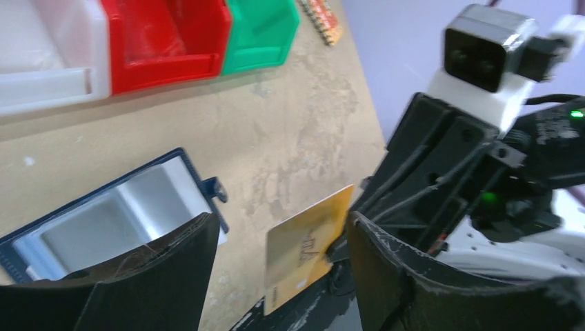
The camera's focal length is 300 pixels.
**If the red bin located at x=169, y=34 were picked up and set down at the white bin located at x=54, y=30, which way would it have moved across the image: left or right?**
left

**Hey, if I nudge the gripper 0.4 meters forward, are the fingertips going to end up short of the white bin located at x=54, y=30? Answer yes or no.**
no

**Can you tell me whether moving the gripper 0.5 meters forward would bring its fingertips beyond the red bin located at x=169, y=34? Answer yes or no.**
yes

